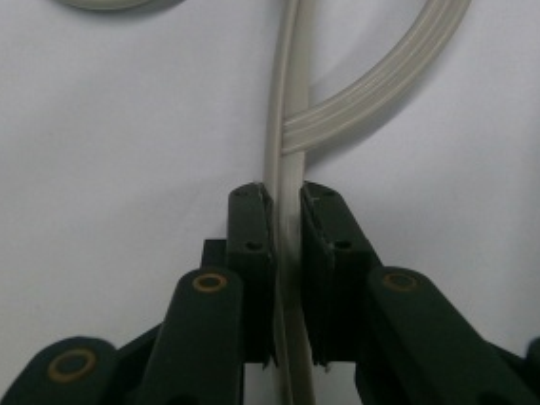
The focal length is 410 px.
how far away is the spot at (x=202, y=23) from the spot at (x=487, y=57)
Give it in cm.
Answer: distance from the spot at (x=487, y=57) to the spot at (x=202, y=23) is roughly 7.8 cm
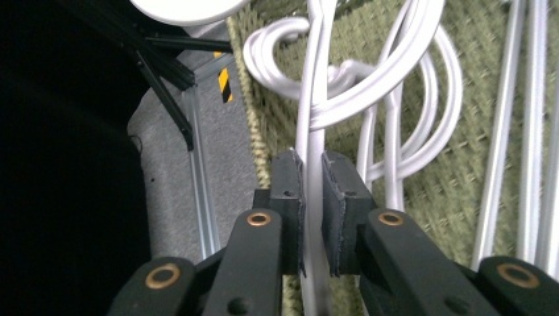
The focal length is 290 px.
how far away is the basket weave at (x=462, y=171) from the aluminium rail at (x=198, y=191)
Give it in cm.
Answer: distance from the aluminium rail at (x=198, y=191) to the basket weave at (x=462, y=171) is roughly 101.6 cm
